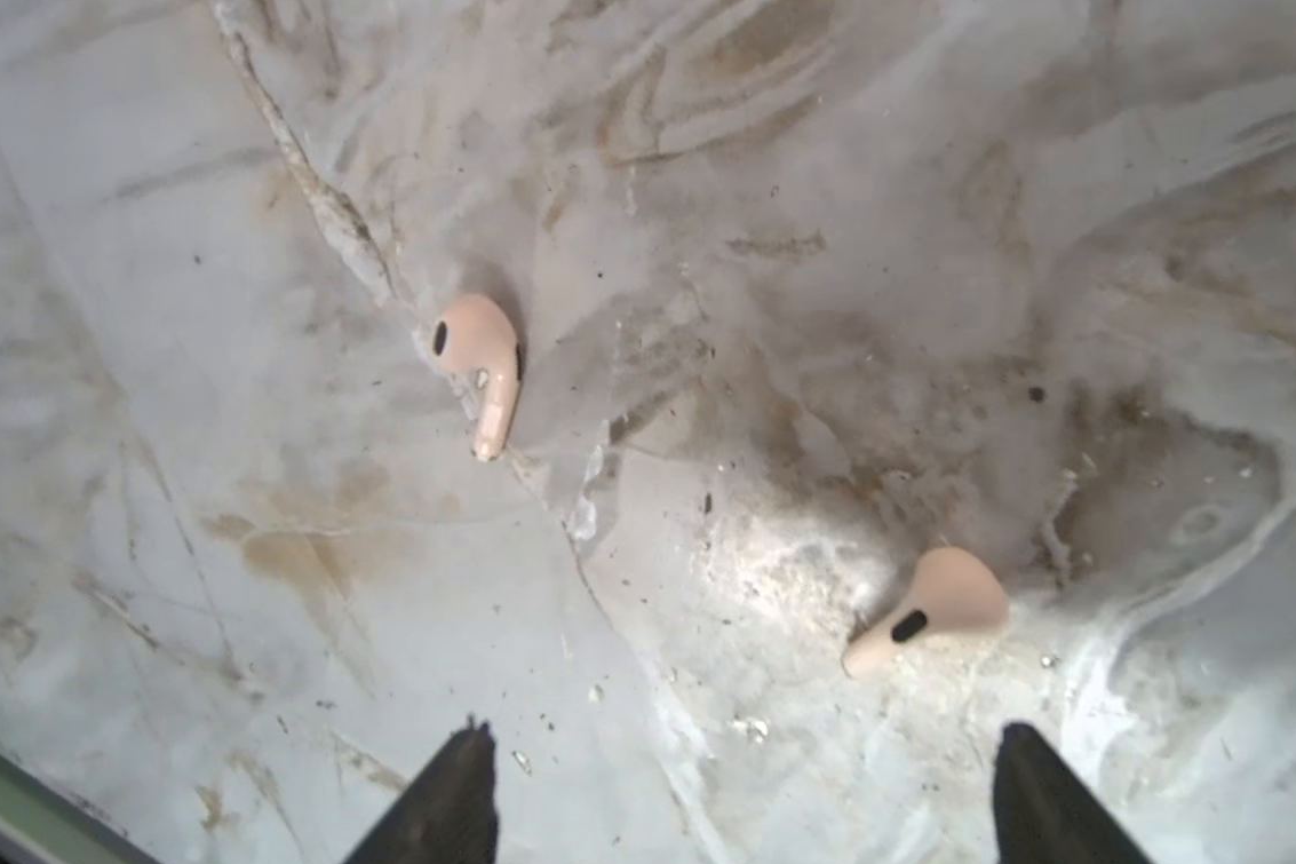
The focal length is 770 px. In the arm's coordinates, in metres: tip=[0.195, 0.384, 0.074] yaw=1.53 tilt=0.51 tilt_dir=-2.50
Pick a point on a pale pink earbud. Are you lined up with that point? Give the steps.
Pale pink earbud: pixel (476, 340)
Spot straight below the gripper: (836, 588)
Error right in the image: about -0.069 m
Error up in the image: about 0.044 m
Image right, in the arm's axes = (cos(yaw), sin(yaw)) = (cos(1.53), sin(1.53)) = (0.041, 0.999)
Image up, in the arm's axes = (-sin(yaw), cos(yaw)) = (-0.999, 0.041)
Move = error right * image right + error up * image up = -0.069 * (0.041, 0.999) + 0.044 * (-0.999, 0.041) = (-0.047, -0.067) m
Goal = tip + move = (0.195, 0.384) + (-0.047, -0.067) = (0.148, 0.317) m
Length of the move = sqrt((-0.047)^2 + (-0.067)^2) = 0.082 m
Lined up (within 0.02 m)? 0.082 >= 0.02, so no
